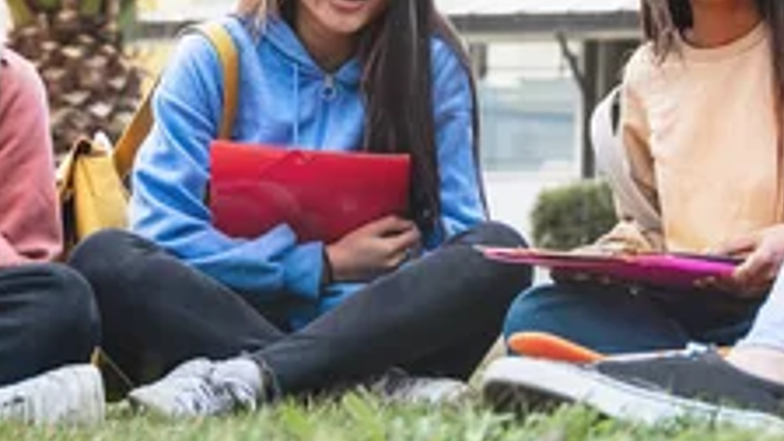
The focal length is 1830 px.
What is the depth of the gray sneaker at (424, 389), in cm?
408.6
